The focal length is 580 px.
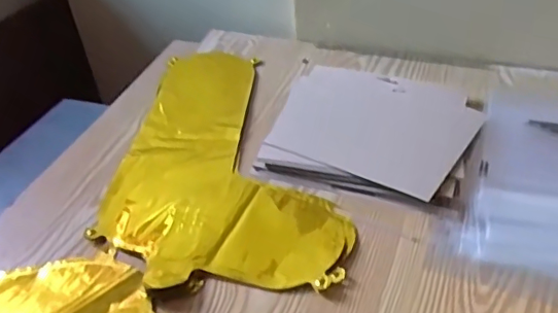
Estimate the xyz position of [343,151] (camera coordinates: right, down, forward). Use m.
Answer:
(0.069, -0.005, 0.623)

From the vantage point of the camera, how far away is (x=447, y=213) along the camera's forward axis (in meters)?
0.553

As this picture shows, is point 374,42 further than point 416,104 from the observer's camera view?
Yes

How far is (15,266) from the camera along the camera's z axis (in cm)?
55.3

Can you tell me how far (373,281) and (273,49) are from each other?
17.89 inches

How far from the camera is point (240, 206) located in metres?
0.580

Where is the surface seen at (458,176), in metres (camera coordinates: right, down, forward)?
(0.178, 0.020, 0.572)

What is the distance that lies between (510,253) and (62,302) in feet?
1.325

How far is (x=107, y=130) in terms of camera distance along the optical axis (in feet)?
2.344

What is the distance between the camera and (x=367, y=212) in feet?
1.847

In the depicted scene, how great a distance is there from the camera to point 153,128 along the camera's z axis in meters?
0.707

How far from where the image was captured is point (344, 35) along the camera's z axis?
0.846 meters

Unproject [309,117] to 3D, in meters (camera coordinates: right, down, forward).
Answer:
(0.035, -0.044, 0.661)

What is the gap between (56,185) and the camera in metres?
0.636

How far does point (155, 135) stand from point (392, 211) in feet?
0.987

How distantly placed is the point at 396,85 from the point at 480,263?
10.64 inches

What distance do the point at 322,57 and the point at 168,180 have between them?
12.63 inches

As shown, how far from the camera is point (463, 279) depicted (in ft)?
1.605

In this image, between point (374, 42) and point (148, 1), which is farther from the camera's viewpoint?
point (148, 1)

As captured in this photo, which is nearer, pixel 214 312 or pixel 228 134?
pixel 214 312

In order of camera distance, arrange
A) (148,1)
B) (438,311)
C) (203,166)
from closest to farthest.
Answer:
(438,311), (203,166), (148,1)

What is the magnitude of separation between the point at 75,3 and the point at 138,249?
2.375 ft

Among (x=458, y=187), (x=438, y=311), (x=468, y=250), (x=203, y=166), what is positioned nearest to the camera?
(x=438, y=311)
